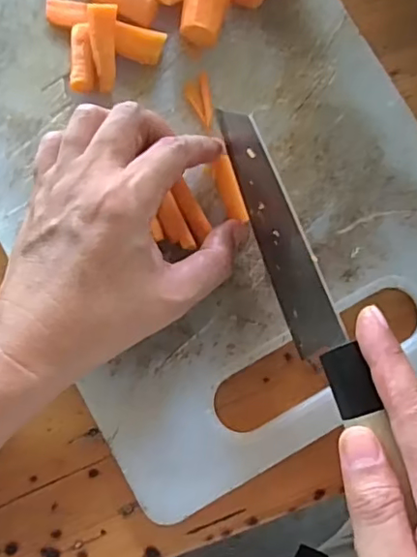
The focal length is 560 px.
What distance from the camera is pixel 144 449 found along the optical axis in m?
0.295

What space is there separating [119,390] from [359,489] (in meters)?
0.139

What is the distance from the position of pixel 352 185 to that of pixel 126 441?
7.73 inches

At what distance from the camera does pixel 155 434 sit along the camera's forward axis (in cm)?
29.8

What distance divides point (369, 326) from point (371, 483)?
2.53 inches

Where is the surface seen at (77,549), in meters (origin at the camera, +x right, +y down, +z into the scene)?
(-0.071, 0.147, 0.295)

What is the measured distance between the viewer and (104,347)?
266mm

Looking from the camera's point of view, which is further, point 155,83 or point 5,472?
point 155,83

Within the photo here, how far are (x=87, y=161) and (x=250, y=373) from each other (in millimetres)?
145

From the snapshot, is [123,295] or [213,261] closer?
[123,295]

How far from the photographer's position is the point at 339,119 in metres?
0.342

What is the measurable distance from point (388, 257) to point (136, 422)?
0.565ft

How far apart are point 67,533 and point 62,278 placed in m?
0.144

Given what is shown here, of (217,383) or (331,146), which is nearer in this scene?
(217,383)

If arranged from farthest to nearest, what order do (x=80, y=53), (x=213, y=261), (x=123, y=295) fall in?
(x=80, y=53) → (x=213, y=261) → (x=123, y=295)

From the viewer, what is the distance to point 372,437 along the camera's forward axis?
227 millimetres

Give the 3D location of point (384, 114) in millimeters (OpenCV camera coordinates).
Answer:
(107, -98, 344)

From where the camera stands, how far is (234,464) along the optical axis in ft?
0.974

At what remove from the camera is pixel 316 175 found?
0.335 m

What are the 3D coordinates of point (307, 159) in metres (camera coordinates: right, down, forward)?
(0.059, -0.070, 0.336)

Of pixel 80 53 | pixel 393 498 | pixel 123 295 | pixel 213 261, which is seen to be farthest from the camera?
pixel 80 53

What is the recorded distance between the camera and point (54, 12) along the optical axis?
0.343m

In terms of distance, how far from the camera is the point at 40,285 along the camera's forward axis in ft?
0.851
